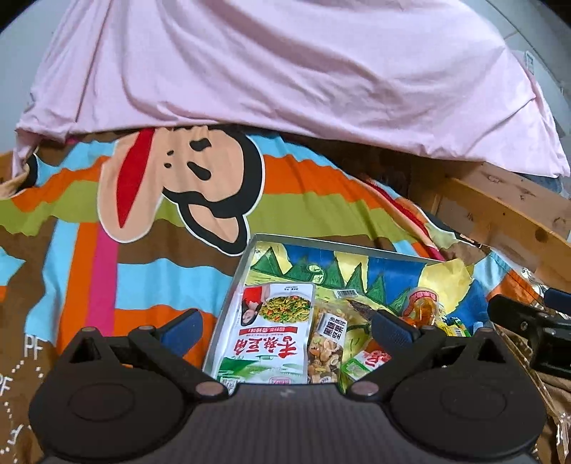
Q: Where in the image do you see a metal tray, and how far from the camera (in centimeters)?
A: (235, 282), 32.1 centimetres
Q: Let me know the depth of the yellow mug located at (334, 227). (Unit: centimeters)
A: I don't see any yellow mug in this image.
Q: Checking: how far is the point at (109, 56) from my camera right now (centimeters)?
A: 44.3 centimetres
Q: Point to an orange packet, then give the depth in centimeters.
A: (423, 307), 27.4 centimetres
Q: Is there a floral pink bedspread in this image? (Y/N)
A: N
